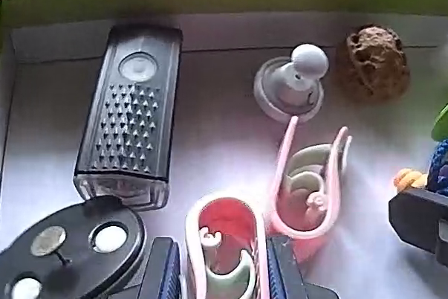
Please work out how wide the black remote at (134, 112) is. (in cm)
2.6 cm

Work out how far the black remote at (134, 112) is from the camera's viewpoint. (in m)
0.137 m

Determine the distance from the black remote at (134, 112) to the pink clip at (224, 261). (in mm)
52 mm

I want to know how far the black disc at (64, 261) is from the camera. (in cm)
10.9 cm

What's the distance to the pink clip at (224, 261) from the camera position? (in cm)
11.8 cm

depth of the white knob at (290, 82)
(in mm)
154 mm

